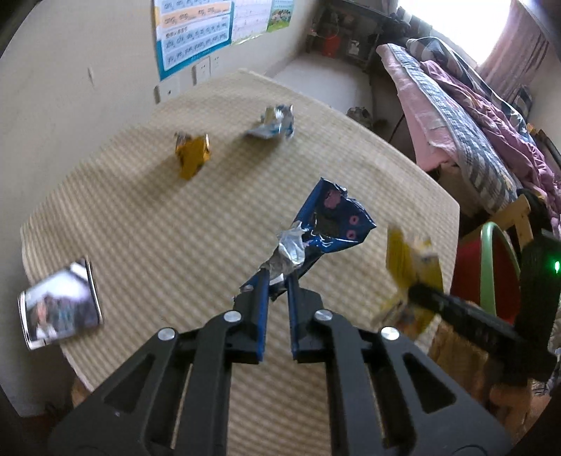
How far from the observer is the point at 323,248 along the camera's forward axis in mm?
144

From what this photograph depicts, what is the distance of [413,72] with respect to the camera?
0.710 meters

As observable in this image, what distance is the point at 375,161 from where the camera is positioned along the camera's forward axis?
30.1cm

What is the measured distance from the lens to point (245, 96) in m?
0.329

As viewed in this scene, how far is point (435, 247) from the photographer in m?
0.246

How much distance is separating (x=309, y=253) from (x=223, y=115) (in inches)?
10.26

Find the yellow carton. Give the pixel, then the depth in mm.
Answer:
[410,270], 161 mm

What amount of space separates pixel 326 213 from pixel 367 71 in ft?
7.683

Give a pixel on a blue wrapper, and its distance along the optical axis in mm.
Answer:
[330, 225], 163 mm

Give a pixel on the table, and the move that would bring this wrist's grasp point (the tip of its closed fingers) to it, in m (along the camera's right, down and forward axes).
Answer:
[147, 225], offset (-0.138, -0.030, 0.066)

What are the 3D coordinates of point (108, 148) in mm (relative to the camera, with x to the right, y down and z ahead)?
(-255, -107, 232)

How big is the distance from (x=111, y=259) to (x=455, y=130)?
2.349 ft

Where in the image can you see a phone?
(60, 302)

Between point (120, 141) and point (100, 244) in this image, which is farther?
point (120, 141)

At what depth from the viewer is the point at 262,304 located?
8.7cm

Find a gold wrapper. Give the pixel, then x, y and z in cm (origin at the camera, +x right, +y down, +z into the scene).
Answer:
[191,154], at (-9.6, -7.2, 21.6)

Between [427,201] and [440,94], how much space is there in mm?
632

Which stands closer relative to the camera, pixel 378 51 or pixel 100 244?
pixel 100 244

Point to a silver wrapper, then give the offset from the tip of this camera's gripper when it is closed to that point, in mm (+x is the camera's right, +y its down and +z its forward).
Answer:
(274, 123), offset (-7, -158, 124)

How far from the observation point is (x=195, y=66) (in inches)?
20.84

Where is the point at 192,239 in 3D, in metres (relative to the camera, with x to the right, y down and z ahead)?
(-0.085, 0.019, 0.199)

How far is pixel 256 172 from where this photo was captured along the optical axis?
0.250 metres

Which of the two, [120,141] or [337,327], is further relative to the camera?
[120,141]
